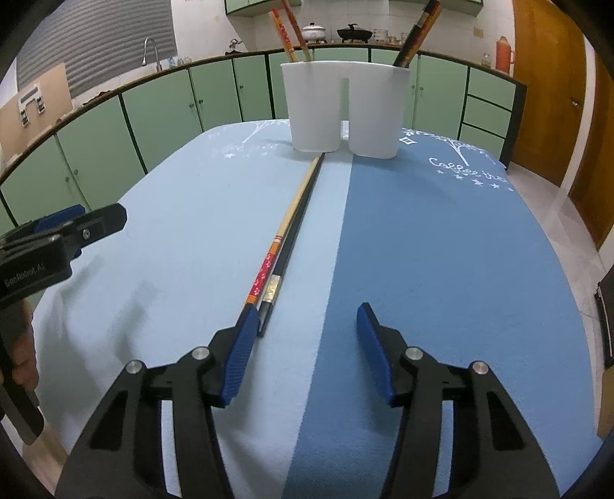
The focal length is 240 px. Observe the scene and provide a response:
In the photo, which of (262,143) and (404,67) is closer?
(404,67)

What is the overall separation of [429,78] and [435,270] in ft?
5.736

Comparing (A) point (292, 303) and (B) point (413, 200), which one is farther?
(B) point (413, 200)

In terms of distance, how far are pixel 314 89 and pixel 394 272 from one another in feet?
0.716

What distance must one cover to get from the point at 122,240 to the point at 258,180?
16.8 centimetres

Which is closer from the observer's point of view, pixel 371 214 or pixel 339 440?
pixel 339 440

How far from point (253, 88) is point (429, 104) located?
142.0 centimetres

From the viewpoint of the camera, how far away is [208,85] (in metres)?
1.222

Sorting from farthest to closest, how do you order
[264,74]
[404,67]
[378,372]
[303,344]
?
[264,74] > [404,67] > [303,344] > [378,372]

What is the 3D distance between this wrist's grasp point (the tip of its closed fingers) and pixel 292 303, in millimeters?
15

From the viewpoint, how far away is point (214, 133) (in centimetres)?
39.9

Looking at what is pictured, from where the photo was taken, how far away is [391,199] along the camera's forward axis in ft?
0.685

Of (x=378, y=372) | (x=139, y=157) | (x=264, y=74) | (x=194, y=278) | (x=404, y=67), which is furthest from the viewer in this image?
(x=264, y=74)

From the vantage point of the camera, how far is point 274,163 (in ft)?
0.887

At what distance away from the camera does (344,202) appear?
0.207 metres

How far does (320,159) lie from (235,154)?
0.426 feet

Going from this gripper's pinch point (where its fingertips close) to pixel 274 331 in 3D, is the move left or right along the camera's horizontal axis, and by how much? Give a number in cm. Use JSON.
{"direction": "left", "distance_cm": 2.0}

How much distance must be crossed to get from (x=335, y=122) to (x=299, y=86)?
0.064m

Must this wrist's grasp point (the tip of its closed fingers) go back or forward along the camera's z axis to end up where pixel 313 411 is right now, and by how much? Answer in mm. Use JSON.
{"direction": "back", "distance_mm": 34}

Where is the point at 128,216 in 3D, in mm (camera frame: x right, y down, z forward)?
(-223, -43, 227)

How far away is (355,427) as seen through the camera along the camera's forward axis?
3.44 inches

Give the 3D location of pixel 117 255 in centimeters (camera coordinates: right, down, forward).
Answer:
(-19.3, 0.4, 18.0)

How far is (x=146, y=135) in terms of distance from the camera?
1032mm

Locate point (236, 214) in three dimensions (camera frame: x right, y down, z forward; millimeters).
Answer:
(-65, -33, 205)

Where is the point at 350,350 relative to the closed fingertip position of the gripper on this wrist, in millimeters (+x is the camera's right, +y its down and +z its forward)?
(22, 17, -13)

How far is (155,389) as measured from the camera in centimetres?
6.0

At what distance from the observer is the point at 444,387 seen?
6.0cm
